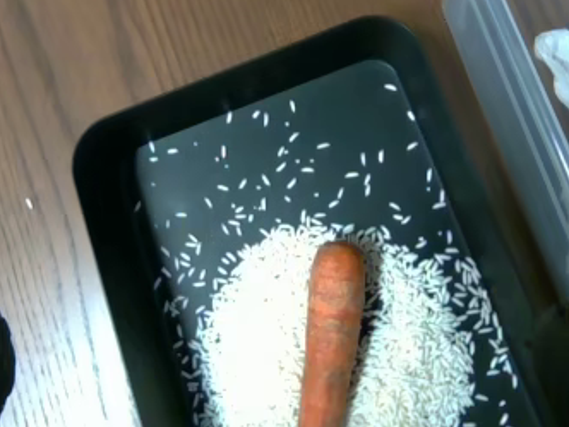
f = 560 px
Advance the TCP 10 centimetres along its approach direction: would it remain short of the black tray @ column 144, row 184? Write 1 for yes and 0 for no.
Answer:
1
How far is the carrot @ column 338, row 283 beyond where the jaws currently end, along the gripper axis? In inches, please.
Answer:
5.4 inches
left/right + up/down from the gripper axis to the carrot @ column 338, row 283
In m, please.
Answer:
0.034 metres to the right, 0.107 metres down
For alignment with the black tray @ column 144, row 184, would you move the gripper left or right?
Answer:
left
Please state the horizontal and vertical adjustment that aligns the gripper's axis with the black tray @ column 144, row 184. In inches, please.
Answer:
2.8 inches to the left, 3.6 inches down
